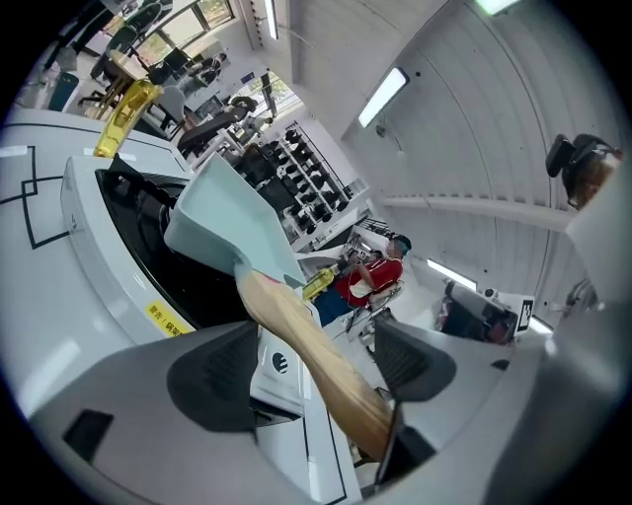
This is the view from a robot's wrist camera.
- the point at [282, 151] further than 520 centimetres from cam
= No
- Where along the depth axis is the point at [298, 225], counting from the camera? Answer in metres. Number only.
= 3.155
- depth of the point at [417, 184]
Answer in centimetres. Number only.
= 229.9
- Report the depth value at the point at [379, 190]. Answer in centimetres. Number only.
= 355.9
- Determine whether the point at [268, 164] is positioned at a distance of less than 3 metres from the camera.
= Yes
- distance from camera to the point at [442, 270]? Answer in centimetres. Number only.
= 240.7
